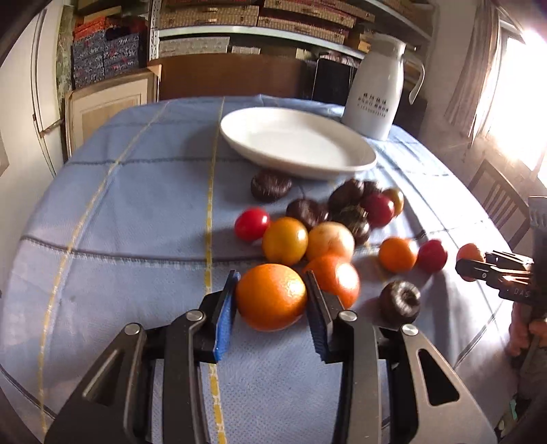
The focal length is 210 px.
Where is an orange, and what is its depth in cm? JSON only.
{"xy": [271, 296], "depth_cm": 9.3}
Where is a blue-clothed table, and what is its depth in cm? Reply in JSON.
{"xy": [130, 212], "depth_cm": 19.0}
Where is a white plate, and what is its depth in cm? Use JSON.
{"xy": [297, 143], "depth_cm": 34.1}
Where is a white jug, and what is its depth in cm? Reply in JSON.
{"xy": [374, 99], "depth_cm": 40.0}
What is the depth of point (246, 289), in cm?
9.5
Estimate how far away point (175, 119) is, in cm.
38.1
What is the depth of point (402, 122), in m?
1.197
